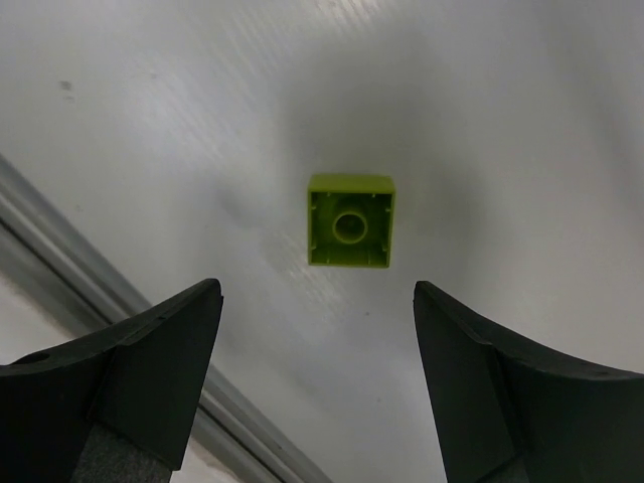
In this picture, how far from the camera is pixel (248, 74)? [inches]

Close to 5.8 in.

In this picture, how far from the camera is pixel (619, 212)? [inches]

Close to 6.4 in.

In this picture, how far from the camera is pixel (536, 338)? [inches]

Close to 7.5 in.

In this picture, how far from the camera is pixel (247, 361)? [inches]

Close to 8.1 in.

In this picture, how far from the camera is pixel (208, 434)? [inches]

Close to 9.0 in.

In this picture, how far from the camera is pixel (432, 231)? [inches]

Close to 6.7 in.

